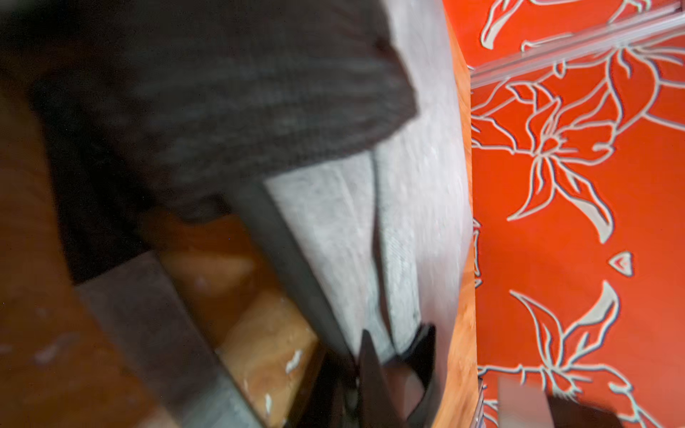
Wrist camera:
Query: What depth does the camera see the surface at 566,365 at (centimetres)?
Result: 50.2
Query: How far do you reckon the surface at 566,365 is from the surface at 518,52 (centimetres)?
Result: 66.1
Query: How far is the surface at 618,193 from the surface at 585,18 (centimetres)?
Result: 33.6
